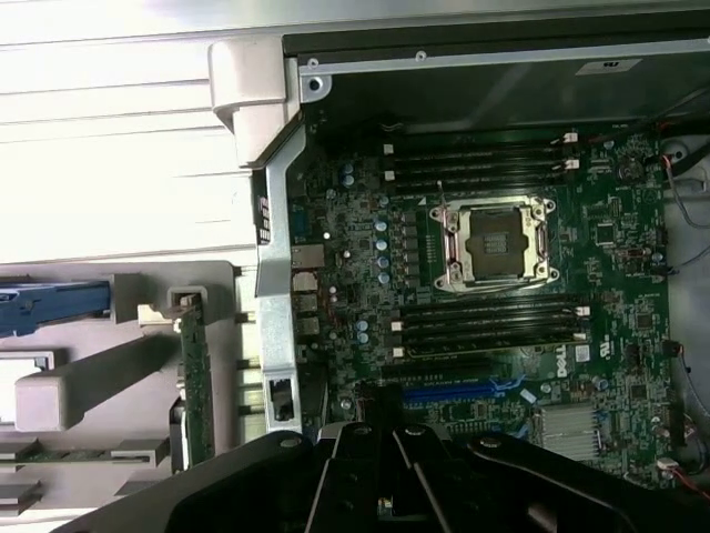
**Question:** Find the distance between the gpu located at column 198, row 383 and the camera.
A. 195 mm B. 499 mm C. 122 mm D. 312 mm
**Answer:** D. 312 mm

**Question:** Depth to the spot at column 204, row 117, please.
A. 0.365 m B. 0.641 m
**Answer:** A. 0.365 m

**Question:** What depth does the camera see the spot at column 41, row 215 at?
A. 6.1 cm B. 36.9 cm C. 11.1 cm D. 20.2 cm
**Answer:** B. 36.9 cm

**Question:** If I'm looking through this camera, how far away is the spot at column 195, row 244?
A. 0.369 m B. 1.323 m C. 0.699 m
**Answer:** A. 0.369 m

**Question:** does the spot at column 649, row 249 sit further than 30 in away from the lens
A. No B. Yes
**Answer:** A. No

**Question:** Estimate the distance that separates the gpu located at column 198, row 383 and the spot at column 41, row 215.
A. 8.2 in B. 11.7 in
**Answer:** A. 8.2 in

